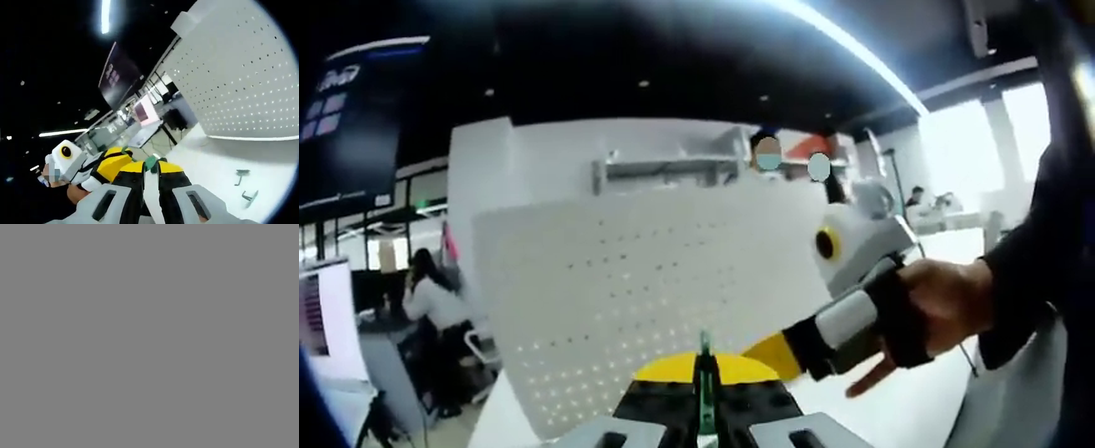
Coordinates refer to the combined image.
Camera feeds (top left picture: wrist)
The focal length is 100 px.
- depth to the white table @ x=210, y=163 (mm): 259
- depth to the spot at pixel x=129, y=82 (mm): 616
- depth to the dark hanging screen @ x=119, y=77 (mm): 649
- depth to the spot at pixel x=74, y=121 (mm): 3679
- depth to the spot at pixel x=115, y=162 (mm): 102
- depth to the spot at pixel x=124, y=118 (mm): 4924
